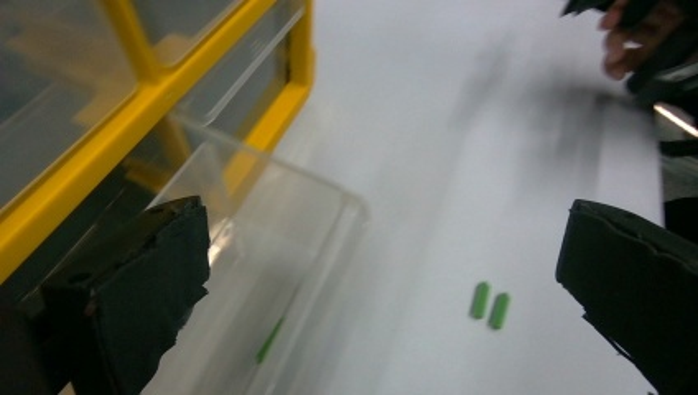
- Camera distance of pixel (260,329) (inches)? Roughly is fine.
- 8 inches.
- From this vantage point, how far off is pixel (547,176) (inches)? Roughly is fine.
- 12 inches.
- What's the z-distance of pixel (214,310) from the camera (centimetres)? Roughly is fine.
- 21 centimetres.
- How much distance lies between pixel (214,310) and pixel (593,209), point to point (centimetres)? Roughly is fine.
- 20 centimetres.
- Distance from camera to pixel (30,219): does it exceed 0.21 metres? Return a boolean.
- False
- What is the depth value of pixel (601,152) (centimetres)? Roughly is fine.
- 33 centimetres.
